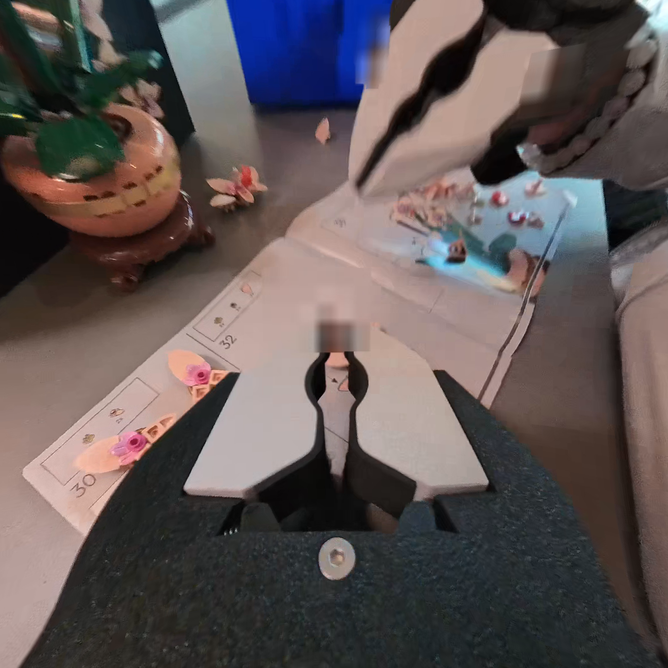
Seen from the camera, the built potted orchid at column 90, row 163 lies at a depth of 0.133 metres.
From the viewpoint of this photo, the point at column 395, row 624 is 0.042 metres away.
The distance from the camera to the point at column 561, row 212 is 0.268 metres.
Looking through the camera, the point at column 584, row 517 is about 0.147 metres away.
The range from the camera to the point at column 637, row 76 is 0.160 metres.
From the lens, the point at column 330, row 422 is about 0.166 metres away.
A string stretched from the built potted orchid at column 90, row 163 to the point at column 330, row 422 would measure 0.158 metres.
